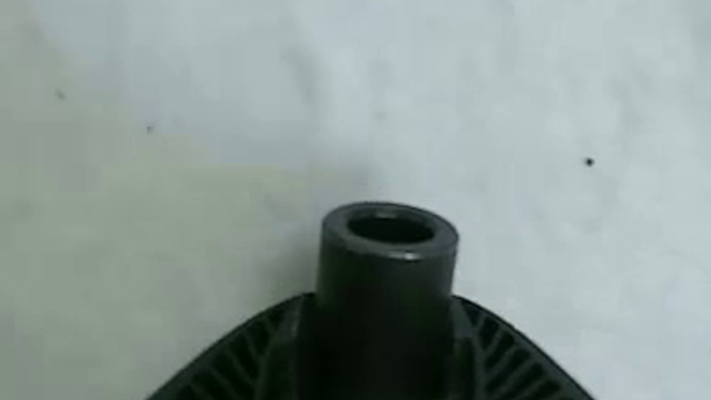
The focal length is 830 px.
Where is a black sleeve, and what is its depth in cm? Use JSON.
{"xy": [383, 314], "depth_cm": 11.3}
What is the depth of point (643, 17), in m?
0.124
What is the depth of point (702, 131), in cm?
12.7
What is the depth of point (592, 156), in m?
0.127
